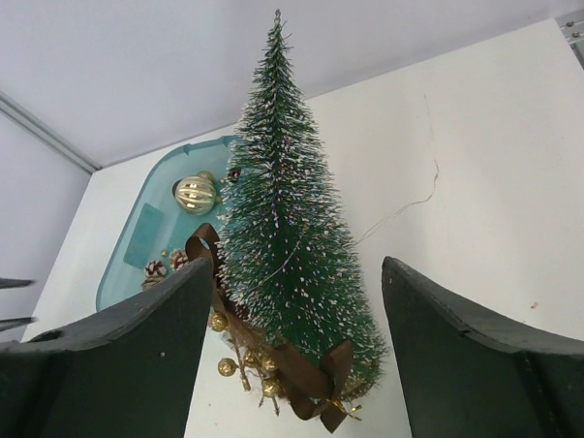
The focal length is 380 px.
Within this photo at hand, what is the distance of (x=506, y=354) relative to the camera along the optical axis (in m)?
0.060

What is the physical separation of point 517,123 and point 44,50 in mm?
885

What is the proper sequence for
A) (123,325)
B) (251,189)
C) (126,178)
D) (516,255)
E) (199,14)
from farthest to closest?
(126,178) > (199,14) > (516,255) > (251,189) > (123,325)

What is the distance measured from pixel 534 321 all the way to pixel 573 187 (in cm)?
18.4

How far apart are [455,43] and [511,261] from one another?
1.430 ft

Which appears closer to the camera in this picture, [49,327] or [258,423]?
[258,423]

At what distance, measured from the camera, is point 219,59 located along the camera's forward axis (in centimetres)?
75.8

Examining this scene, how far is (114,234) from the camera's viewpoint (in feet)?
2.824

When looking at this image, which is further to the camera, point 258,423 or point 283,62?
point 258,423

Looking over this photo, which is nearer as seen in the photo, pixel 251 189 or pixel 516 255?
pixel 251 189

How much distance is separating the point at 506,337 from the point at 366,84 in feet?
2.404

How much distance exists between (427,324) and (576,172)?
0.509m

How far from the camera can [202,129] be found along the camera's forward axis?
927 mm

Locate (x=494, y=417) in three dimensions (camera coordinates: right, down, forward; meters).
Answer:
(0.036, 0.035, 0.065)

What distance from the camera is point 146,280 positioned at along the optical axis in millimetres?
696

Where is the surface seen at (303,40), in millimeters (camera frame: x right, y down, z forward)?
(22, -333, 707)

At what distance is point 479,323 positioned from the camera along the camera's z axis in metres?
0.082

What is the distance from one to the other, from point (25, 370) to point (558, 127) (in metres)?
0.637

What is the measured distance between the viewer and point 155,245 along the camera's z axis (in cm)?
73.8

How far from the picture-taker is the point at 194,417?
53.6 centimetres

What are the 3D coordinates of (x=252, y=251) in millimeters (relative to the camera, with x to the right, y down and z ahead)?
(-24, 19, 227)

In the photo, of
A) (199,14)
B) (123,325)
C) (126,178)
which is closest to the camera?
(123,325)

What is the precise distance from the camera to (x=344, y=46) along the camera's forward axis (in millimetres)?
712
